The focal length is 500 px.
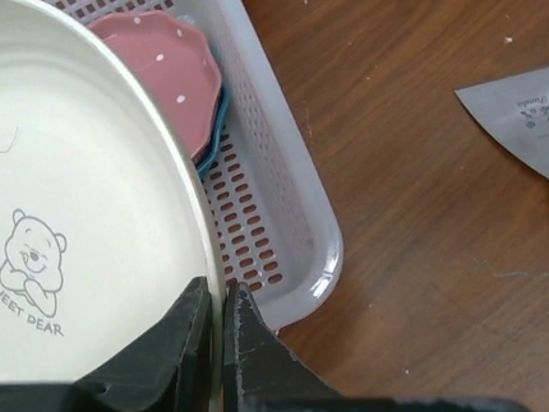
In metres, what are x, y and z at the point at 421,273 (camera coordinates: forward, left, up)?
(0.337, -0.098, -0.045)

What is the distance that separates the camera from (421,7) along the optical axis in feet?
1.327

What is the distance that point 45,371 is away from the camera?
0.596 feet

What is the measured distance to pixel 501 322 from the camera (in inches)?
12.45

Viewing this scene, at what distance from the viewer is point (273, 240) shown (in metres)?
0.361

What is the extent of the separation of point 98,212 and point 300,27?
0.313 metres

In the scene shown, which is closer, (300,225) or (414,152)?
(300,225)

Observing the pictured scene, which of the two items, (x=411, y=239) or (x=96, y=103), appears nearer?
(x=96, y=103)

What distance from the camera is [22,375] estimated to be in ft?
0.609

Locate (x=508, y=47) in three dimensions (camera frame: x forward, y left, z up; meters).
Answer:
(0.376, -0.173, 0.117)

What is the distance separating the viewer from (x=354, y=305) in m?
0.339

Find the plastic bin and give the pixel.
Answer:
[278,194]

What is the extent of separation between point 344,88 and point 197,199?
0.287 m

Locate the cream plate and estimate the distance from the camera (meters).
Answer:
(12,194), 0.177 meters

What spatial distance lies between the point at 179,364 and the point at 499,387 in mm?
280

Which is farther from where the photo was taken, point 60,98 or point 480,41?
point 480,41

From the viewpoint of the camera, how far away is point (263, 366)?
8.3cm

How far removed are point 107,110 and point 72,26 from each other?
0.092ft

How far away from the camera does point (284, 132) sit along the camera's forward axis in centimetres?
27.6
